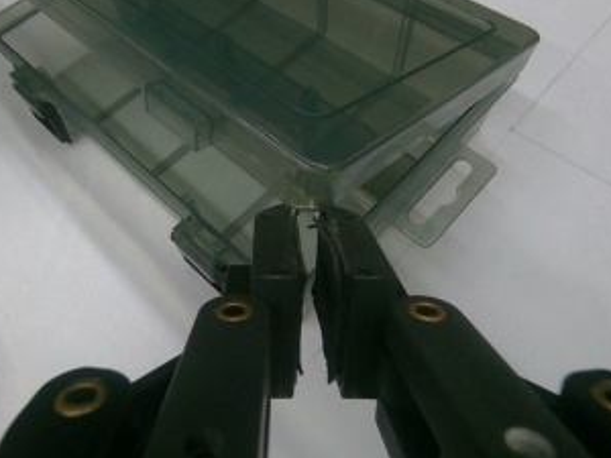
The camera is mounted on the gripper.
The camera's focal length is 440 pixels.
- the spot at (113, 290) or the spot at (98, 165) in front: The spot at (113, 290).
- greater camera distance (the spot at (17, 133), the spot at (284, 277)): The spot at (17, 133).
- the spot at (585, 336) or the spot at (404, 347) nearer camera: The spot at (404, 347).
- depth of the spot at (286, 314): 0.076 m.
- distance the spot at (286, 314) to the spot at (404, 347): 0.020 m.
